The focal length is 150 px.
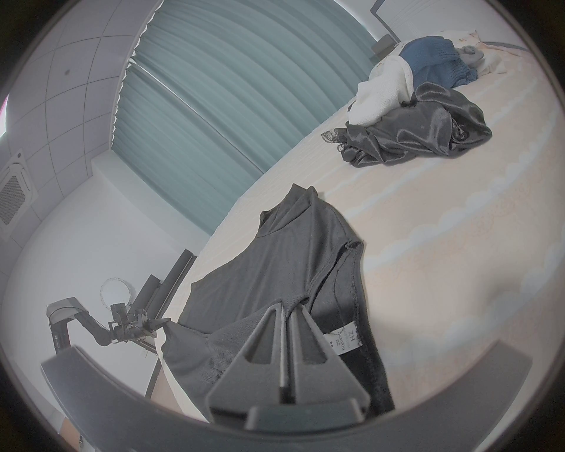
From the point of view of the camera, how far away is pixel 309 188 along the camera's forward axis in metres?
0.270

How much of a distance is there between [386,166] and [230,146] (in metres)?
1.679

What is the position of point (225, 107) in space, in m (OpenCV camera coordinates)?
(-0.556, -1.172, 1.225)

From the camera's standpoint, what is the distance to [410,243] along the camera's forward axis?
10.2cm

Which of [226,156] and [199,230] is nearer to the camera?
[226,156]

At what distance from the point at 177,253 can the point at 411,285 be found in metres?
2.686

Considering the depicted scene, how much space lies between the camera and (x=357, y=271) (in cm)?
12.4

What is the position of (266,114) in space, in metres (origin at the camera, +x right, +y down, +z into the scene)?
(-0.149, -1.046, 1.242)

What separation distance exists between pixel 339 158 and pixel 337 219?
0.674ft

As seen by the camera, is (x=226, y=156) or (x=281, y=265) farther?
(x=226, y=156)

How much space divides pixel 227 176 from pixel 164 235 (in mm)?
1432

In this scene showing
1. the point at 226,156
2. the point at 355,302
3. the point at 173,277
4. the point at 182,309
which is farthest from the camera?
the point at 173,277

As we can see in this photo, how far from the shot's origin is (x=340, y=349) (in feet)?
0.291

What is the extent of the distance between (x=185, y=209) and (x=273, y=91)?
2100 mm

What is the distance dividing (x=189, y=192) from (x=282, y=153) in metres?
1.492

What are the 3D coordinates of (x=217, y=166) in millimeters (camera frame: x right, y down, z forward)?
(-772, -714, 1671)

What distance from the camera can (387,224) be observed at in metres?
0.132

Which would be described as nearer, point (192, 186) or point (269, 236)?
point (269, 236)

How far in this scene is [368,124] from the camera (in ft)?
0.690

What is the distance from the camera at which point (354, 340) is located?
0.087 metres

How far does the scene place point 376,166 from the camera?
19.9 cm

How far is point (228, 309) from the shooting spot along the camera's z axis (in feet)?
0.800

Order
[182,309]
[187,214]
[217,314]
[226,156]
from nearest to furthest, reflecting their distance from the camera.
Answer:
[217,314]
[182,309]
[226,156]
[187,214]
